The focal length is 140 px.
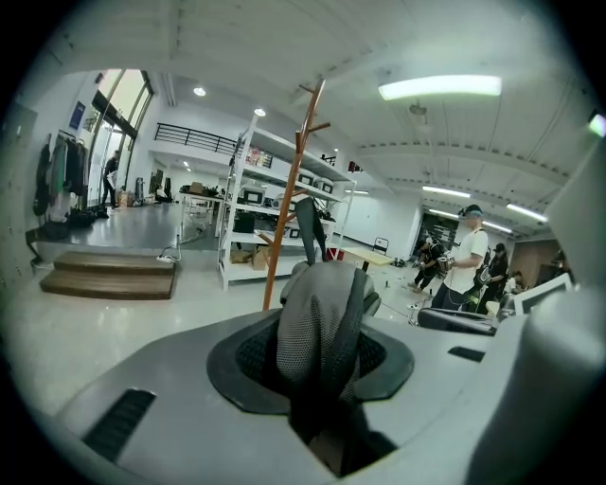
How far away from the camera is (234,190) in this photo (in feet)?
4.268

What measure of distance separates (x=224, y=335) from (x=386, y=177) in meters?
5.386

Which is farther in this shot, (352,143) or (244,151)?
(352,143)

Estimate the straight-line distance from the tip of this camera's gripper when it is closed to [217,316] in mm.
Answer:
1475

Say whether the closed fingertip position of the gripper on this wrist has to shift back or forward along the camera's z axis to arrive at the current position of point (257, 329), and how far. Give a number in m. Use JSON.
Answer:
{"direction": "back", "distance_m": 0.035}

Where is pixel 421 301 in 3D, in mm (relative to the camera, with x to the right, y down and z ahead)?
(2234, 1172, 2169)

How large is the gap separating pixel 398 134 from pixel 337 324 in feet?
10.529

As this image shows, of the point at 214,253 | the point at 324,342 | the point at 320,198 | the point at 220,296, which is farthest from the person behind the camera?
the point at 320,198

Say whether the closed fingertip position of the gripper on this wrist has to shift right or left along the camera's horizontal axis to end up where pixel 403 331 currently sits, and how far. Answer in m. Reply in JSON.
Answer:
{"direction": "right", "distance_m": 0.049}

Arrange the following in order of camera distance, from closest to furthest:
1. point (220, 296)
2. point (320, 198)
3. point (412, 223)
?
point (220, 296)
point (320, 198)
point (412, 223)

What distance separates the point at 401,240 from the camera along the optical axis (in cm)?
479.8

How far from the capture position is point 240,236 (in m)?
1.574

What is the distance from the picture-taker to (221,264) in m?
1.818

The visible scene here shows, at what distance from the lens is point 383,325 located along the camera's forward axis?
0.245 feet

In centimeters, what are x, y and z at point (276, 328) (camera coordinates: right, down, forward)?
(-2.0, 5.9, 8.6)

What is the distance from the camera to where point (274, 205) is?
1.845 metres

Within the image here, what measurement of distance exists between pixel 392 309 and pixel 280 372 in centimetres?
246.2

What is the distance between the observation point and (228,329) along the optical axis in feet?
0.237

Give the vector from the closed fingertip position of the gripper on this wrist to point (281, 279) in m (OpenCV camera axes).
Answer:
(-0.363, 0.538, 1.981)

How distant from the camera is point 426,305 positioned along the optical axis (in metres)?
2.042

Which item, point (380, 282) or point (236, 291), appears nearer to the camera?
point (236, 291)

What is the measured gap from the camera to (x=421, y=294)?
250.7 centimetres

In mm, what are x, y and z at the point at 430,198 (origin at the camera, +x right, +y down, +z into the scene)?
(4787, -1623, 4322)

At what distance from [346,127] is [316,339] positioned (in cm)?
326.1

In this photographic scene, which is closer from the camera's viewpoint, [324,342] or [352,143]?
[324,342]

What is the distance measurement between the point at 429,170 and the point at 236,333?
4.424 metres

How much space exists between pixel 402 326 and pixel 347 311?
37 millimetres
